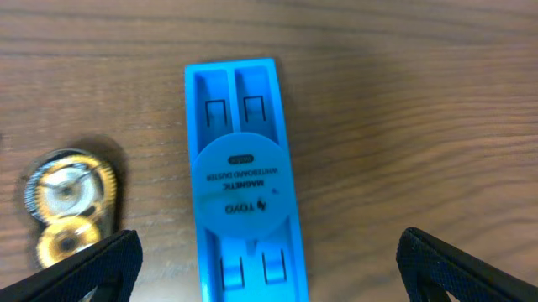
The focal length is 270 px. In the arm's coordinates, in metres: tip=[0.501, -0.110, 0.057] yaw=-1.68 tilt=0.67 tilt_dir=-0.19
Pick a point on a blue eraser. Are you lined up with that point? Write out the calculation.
Blue eraser: at (244, 181)
Where the gripper would land if it went straight down: (261, 240)
Error right in the image ~ -0.009 m
Error up in the image ~ 0.027 m
Image right, in the arm's axes = (cos(yaw), sin(yaw)) = (cos(-1.68), sin(-1.68)) = (-0.109, -0.994)
Image up, in the arm's axes = (-sin(yaw), cos(yaw)) = (0.994, -0.109)
Move = error right * image right + error up * image up = -0.009 * (-0.109, -0.994) + 0.027 * (0.994, -0.109) = (0.028, 0.006) m
Goal = tip + move = (0.501, -0.110) + (0.028, 0.006) = (0.529, -0.104) m
Distance to move = sqrt(0.028**2 + 0.006**2) = 0.029 m
Lined up (within 0.02 m)? 0.029 >= 0.02, so no
